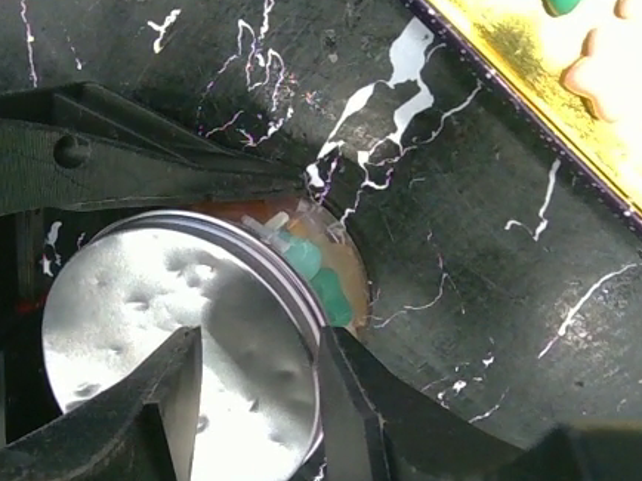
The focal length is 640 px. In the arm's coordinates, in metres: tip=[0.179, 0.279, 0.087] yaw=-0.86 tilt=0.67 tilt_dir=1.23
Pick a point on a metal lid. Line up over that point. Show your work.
Metal lid: pixel (172, 271)
Spot straight below the gripper: (324, 267)
Error right in the picture ≈ -0.025 m
Error up in the picture ≈ 0.011 m
Picture right, in the arm's axes = (cos(yaw), sin(yaw)) = (cos(-0.86), sin(-0.86)) = (0.652, -0.758)
Picture up, in the arm's axes = (-sin(yaw), cos(yaw)) = (0.758, 0.652)
Move = error right · picture right + error up · picture up = -0.025 · (0.652, -0.758) + 0.011 · (0.758, 0.652) = (-0.008, 0.026) m
Target = tip + move = (0.179, 0.279) + (-0.008, 0.026) = (0.171, 0.305) m
Length of the move = √((-0.008)² + 0.026²) = 0.027 m
Lined up to begin with (within 0.02 m)? 0.027 ≥ 0.02, so no
